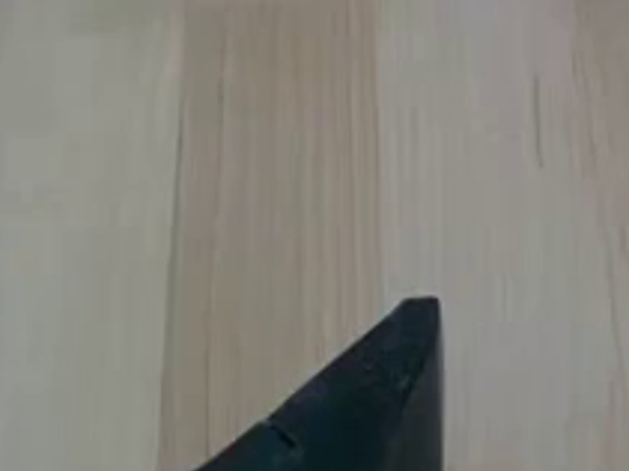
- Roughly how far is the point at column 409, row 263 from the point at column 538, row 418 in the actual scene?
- 4.3 cm
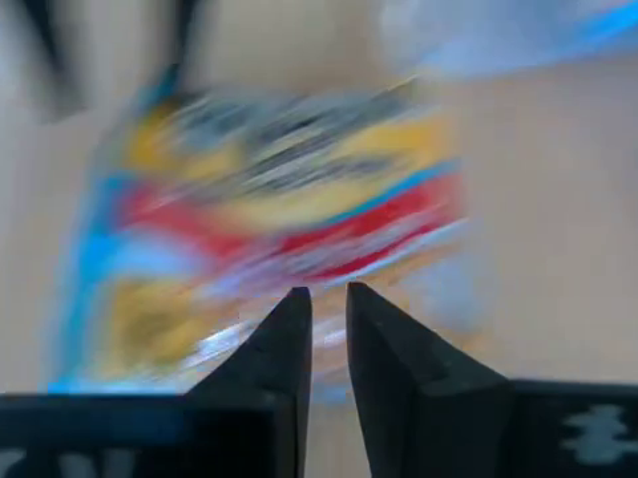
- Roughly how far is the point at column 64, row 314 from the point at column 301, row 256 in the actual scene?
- 9.4 cm
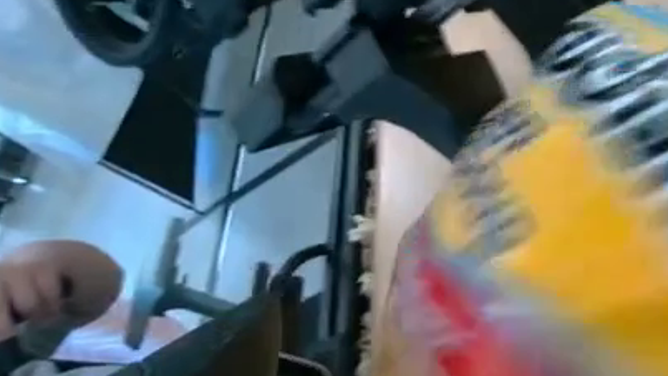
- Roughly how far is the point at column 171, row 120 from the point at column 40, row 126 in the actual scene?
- 64.9 cm
